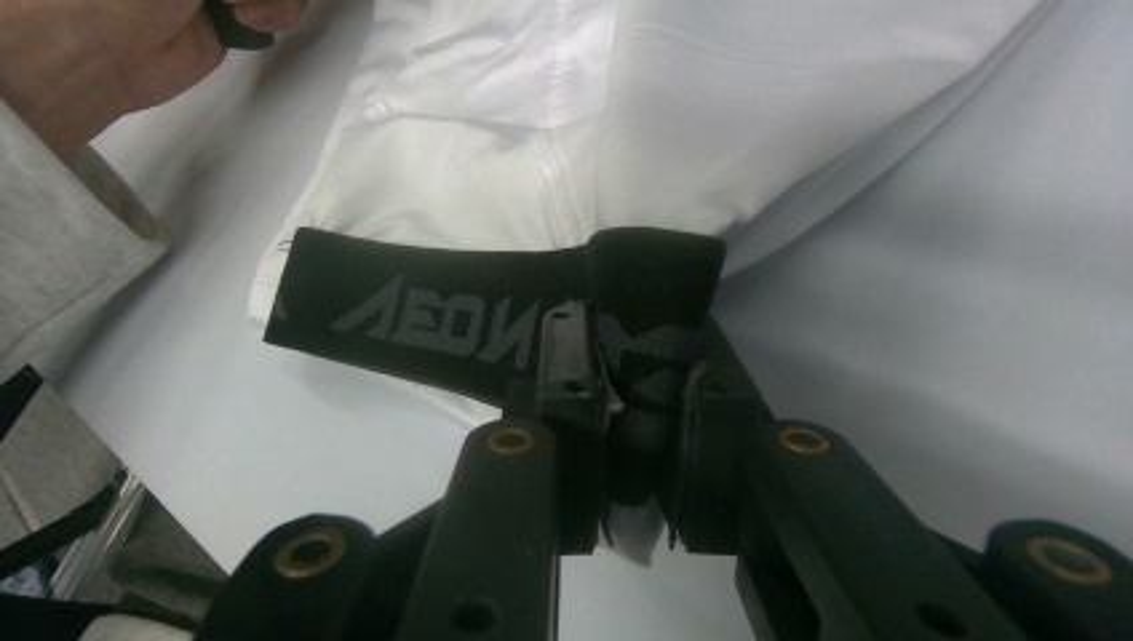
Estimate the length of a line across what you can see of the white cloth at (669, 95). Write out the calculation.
Physical size ≈ 20.6 cm
Edges: (322, 161), (1010, 31)
Size in pixels = √((1010 - 322)² + (161 - 31)²) = 700 px
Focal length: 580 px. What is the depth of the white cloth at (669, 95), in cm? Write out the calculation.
Distance = focal length × physical size / size in pixels = 580 × 20.6 / 700 = 17.1 cm
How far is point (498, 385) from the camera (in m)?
0.125
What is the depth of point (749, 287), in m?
0.139
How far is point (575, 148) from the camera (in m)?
0.164
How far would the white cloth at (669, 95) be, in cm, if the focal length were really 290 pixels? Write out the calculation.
Distance = focal length × physical size / size in pixels = 290 × 20.6 / 700 = 8.5 cm
